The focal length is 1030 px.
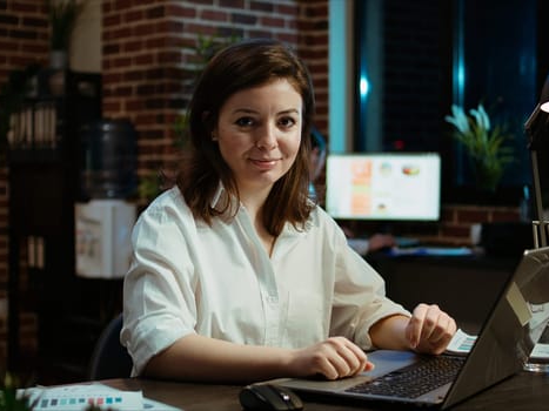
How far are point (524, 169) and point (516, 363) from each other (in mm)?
3262

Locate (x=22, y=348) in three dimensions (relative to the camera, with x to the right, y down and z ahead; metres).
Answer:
(-1.52, 0.86, 6.24)

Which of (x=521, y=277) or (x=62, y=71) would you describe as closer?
(x=521, y=277)

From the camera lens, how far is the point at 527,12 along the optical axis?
473cm

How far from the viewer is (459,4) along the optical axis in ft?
16.4

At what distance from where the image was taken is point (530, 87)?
4.70 m

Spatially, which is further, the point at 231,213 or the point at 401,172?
the point at 401,172

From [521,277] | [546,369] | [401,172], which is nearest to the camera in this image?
[521,277]

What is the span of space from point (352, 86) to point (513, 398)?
4.04m

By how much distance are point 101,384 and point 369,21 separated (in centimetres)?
414

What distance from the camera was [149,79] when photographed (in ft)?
16.4

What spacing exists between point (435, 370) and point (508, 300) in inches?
12.7

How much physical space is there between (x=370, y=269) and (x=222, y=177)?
0.37 m

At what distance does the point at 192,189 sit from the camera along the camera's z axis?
1876 mm

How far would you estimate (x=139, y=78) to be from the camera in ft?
16.6

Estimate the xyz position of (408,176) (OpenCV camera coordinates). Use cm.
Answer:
(61, -13, 469)

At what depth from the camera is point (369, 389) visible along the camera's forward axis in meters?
1.48

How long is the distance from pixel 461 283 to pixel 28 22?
3.26 m

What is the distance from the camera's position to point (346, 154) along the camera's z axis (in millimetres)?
4803

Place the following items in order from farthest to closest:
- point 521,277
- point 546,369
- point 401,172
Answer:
point 401,172, point 546,369, point 521,277

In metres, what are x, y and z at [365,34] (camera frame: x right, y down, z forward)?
(0.48, -0.90, 5.44)

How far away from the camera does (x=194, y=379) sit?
1.61 meters

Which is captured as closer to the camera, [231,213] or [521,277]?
[521,277]
